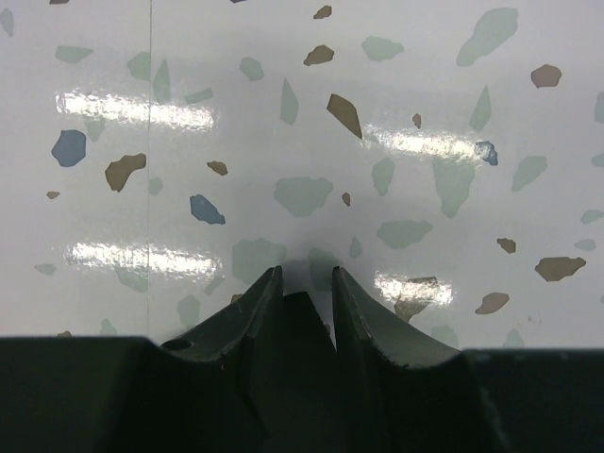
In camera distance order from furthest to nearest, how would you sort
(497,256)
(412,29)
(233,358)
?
(497,256), (412,29), (233,358)

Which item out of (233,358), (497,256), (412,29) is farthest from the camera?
(497,256)

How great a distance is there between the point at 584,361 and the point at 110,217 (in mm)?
157

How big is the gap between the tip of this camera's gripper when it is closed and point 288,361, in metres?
0.04

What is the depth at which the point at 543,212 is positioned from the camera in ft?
0.47

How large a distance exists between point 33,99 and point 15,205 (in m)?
0.04

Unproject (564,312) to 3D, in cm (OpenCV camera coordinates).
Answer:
(10.7, 3.4, 15.4)

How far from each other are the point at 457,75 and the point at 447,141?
0.02m

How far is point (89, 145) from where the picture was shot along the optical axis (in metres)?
0.14

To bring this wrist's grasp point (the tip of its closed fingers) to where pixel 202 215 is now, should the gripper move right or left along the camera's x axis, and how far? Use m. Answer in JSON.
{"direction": "left", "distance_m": 0.041}

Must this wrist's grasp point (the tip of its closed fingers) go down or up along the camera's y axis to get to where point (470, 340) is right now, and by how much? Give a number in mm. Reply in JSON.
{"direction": "down", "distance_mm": 28}

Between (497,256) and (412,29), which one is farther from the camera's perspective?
(497,256)

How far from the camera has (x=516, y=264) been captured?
14.9 centimetres

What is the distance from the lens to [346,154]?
13.9cm

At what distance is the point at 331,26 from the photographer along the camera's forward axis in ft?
0.42

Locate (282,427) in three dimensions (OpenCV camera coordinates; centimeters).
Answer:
(-1.2, 9.0, 17.0)

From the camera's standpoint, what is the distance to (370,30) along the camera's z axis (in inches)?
5.04

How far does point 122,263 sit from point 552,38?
18.3cm

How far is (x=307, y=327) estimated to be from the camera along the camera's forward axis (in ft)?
0.51

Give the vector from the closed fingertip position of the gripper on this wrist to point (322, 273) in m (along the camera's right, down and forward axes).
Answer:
(0.007, -0.001, 0.003)

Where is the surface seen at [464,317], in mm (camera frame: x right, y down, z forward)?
(65, 36, 156)

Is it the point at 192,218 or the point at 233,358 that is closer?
the point at 233,358

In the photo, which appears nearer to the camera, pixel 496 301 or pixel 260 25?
pixel 260 25

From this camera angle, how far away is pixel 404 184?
0.465 ft

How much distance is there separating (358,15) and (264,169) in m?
0.06

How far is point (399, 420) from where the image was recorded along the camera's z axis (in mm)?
54
